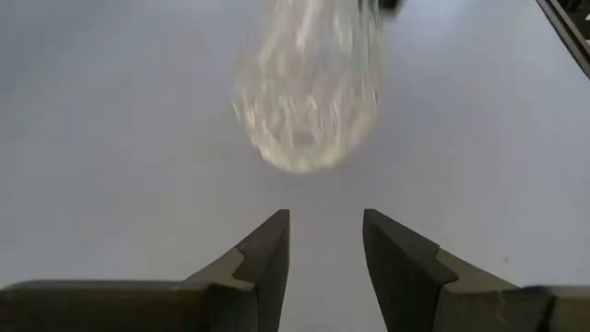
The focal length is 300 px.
[request] Which one is deeper in the image, point (288, 295) or point (266, 279)?
(A) point (288, 295)
(B) point (266, 279)
[reply] A
[request] Which one is deeper in the image, point (253, 33) or point (334, 253)?
(A) point (253, 33)
(B) point (334, 253)
[reply] A
[request] Which one is deeper in the image, point (310, 270) or point (240, 164)?
(A) point (240, 164)
(B) point (310, 270)
[reply] A
[request] From the viewpoint of this shot, is point (158, 245) under 6.5 centimetres away?
(A) Yes
(B) No
[reply] B
[request] Judging from the image, how far is point (334, 253) from point (158, 245)?
(A) 9.0 centimetres
(B) 26.6 centimetres
(C) 12.9 centimetres
(D) 18.5 centimetres
[reply] A
[request] Estimate the true distance between point (253, 33) and point (266, 279).
(A) 50.5 centimetres
(B) 24.6 centimetres
[reply] B
[request] Judging from the image, how far is point (288, 295) from point (310, 270)?
(A) 1.6 centimetres
(B) 5.6 centimetres
(C) 3.0 centimetres
(D) 10.5 centimetres
[reply] A
